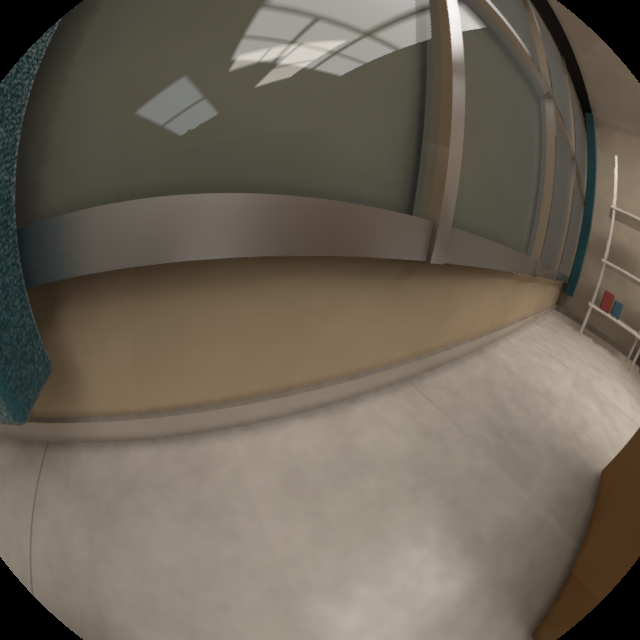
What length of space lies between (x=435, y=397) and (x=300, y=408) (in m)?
0.46

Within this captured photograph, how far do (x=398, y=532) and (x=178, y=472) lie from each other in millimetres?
490

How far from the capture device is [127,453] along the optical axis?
38.8cm

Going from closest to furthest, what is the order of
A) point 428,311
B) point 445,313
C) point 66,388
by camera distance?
point 66,388
point 428,311
point 445,313

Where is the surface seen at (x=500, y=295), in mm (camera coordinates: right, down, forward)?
(901, -122, 958)

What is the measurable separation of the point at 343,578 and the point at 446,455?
411 millimetres

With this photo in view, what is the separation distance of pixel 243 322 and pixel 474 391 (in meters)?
0.84

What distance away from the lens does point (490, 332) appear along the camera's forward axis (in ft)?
3.48

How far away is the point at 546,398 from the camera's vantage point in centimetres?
69.7

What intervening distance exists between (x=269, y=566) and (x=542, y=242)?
1.60 meters

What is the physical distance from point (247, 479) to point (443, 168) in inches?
30.72

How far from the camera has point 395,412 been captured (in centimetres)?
65.8

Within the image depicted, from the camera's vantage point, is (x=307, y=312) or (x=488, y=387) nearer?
(x=307, y=312)

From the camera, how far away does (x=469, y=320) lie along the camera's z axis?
2.899ft

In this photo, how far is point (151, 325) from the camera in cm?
37.0

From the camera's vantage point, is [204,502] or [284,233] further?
[204,502]

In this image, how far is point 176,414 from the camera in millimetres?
458

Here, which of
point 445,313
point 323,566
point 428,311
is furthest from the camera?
point 445,313

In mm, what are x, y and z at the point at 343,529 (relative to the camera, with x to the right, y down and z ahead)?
(46, 413, 344)

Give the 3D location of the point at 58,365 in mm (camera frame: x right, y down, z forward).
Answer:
(-560, 97, 285)

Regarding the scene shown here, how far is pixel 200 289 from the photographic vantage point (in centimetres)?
38.8

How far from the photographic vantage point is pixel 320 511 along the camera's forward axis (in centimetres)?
38.0
